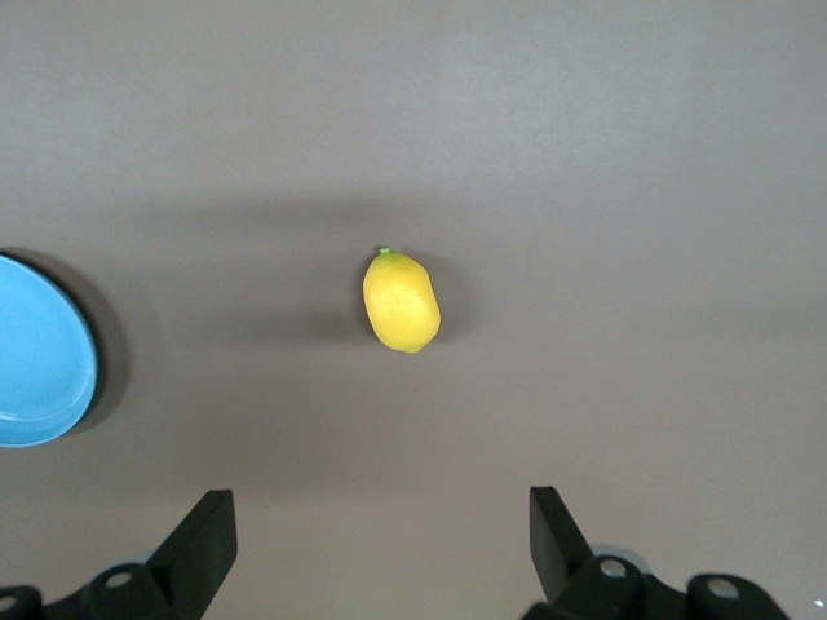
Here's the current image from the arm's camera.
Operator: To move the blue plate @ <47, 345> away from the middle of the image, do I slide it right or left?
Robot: Left.
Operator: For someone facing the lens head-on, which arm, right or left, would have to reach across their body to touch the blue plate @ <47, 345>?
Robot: Left.
